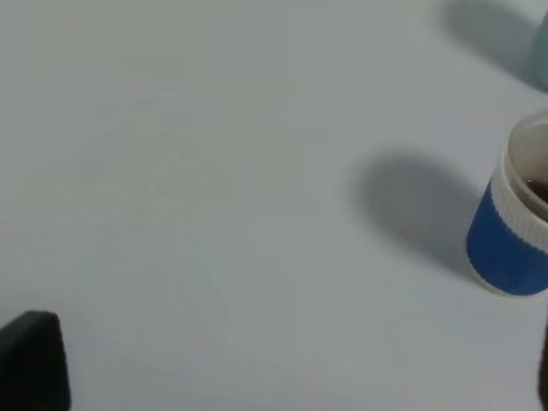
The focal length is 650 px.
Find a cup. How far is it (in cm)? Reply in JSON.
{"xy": [537, 224], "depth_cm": 29.6}
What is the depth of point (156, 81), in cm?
46.2
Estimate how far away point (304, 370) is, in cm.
32.9
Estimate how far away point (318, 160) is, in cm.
42.1
